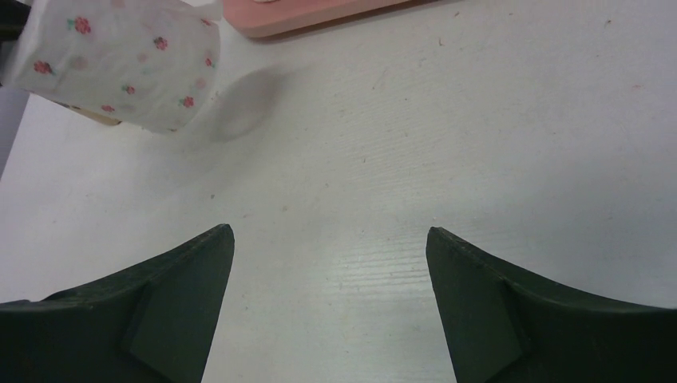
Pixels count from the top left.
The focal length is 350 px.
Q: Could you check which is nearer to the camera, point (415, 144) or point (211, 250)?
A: point (211, 250)
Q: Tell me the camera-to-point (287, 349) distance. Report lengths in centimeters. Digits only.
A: 25.9
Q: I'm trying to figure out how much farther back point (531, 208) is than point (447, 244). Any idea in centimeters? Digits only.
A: 9.2
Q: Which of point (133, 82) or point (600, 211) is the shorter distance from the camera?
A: point (600, 211)
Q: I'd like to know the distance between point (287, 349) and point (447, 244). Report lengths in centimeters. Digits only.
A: 18.5
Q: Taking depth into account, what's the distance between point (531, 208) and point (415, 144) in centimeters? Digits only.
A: 9.3
